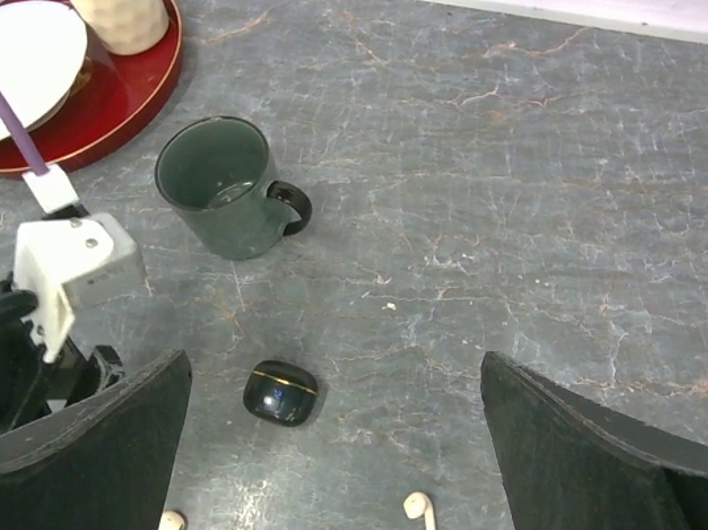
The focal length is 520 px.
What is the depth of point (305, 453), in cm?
37.7
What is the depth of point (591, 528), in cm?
8.5
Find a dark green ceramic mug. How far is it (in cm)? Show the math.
Location: (216, 167)
Edge pixels: (186, 128), (271, 247)
Size in pixels = √((271 − 186)² + (247 − 128)²) = 146 px
Real size ≈ 11.6 cm
Distance = focal length × real size / size in pixels = 520 × 11.6 / 146 = 41.3 cm
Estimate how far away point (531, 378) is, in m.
0.117
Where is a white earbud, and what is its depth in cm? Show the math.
Location: (417, 505)
Edge pixels: (408, 496), (436, 526)
Size in pixels = √((436 − 408)² + (526 − 496)²) = 41 px
Real size ≈ 2.7 cm
Distance = focal length × real size / size in pixels = 520 × 2.7 / 41 = 34.2 cm
